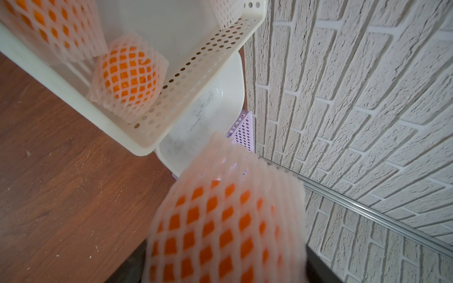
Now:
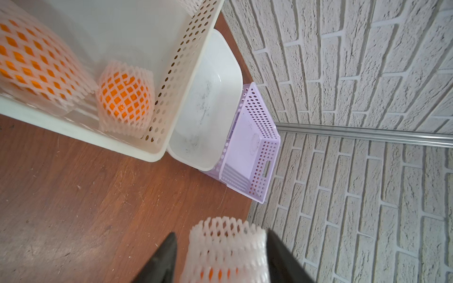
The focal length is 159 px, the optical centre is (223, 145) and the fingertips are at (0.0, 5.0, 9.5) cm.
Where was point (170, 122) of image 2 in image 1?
[171, 120]
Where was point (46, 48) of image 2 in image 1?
out of view
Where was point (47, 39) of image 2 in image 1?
out of view
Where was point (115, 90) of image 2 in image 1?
[126, 64]
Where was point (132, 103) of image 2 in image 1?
[139, 85]
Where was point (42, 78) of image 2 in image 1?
[51, 15]
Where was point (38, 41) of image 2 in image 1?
out of view
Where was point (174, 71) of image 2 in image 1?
[188, 70]
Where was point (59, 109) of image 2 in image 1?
[54, 57]
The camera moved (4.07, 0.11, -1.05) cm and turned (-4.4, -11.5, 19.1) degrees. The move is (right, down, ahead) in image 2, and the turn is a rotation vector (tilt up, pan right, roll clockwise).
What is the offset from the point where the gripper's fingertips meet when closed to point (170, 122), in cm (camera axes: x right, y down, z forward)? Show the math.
Match in image 1: (171, 120)
Lens distortion: small
With the camera's turn undone = (171, 120) rotated by (4.4, 11.5, -19.1) degrees = (197, 122)
Shift in x = 197 - 170 = 27 px
Pixels from centre = 197 - 223 = -26 px
Depth = (focal length * move right - pixels from centre * move ahead) / shift = (159 * 4.07 - (-26) * (-1.05)) / 27 = (647.13 - 27.3) / 27 = 619.83 / 27 = 23.0 cm
Right of the camera: about -7.6 cm
Down from the camera: about -3.1 cm
Offset = (right, down, depth) - fingertips = (-7.6, -3.1, 23.0) - (0.0, 5.0, 9.5) = (-7.6, -8.1, 13.5) cm
Would closing now pinch that exact spot? no
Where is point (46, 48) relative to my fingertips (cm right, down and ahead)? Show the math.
Match in image 1: out of view, so can't triangulate
Estimated depth: about 14.6 cm
Right of the camera: about -16.2 cm
Down from the camera: about -8.5 cm
Offset = (right, down, depth) - fingertips = (-16.2, -8.5, 14.6) - (0.0, 5.0, 9.5) = (-16.2, -13.5, 5.1) cm
Would closing now pinch that exact spot? no
